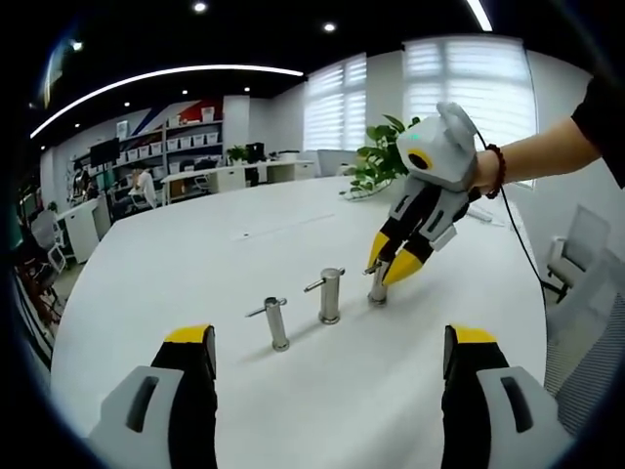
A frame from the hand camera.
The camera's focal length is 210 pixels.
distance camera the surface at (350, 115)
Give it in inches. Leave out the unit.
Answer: 124.2
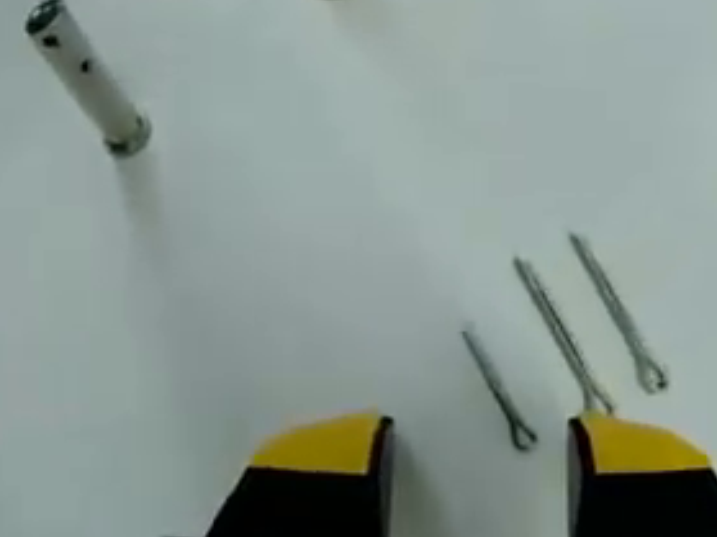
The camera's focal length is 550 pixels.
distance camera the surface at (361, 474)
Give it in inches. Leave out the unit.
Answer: 3.6
